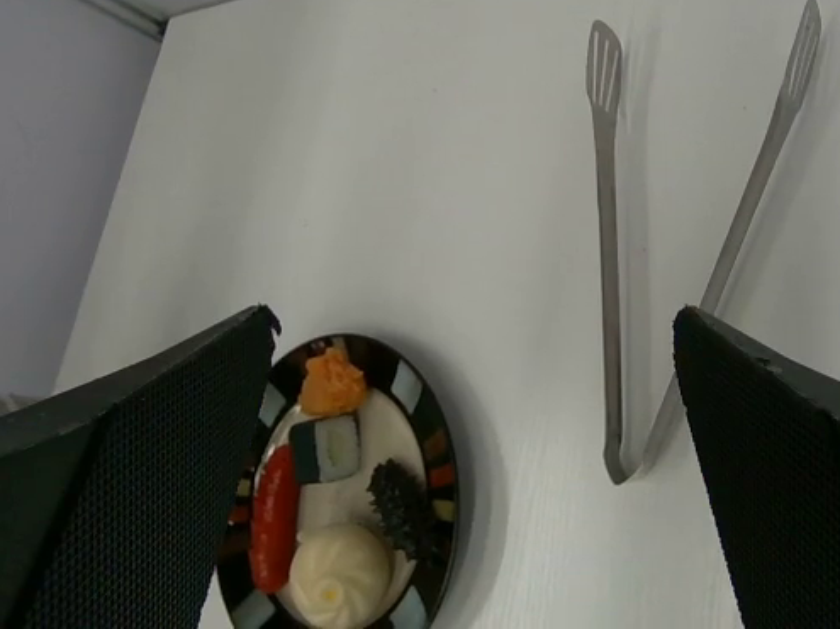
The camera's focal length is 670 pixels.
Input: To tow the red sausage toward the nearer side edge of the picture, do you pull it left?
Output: yes
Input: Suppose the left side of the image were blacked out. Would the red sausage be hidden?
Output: yes
